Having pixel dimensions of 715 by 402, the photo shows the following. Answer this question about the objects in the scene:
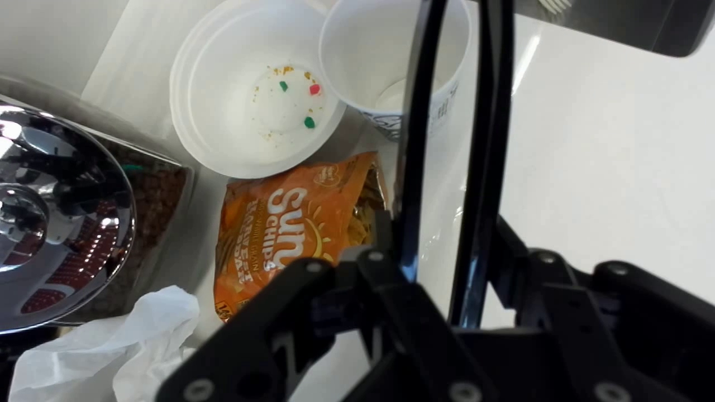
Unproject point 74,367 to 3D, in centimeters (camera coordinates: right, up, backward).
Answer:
(-18.9, -10.9, -27.2)

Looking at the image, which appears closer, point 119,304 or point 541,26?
point 119,304

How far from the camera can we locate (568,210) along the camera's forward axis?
30.7 centimetres

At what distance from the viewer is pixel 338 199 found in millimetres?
256

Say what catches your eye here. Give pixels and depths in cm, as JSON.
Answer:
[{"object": "white bowl", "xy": [213, 106], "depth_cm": 36.0}, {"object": "chrome lid", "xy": [73, 235], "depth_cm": 24.2}, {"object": "patterned paper cup", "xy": [357, 61], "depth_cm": 28.9}]

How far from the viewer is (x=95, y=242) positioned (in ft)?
0.822

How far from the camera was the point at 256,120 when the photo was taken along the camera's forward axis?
376 millimetres

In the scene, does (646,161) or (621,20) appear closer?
(646,161)

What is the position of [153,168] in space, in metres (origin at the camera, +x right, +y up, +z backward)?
(-0.148, 0.025, -0.292)

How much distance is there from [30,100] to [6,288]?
0.350ft

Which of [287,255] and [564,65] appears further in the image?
[564,65]

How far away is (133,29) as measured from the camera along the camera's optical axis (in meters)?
0.426

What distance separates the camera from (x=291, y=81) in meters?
0.373

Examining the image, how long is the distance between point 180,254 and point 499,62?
342mm

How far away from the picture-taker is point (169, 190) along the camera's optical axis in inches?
11.98

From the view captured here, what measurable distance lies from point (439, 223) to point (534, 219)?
71 millimetres

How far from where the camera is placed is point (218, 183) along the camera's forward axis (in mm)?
381

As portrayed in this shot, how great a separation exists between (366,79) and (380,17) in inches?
2.10
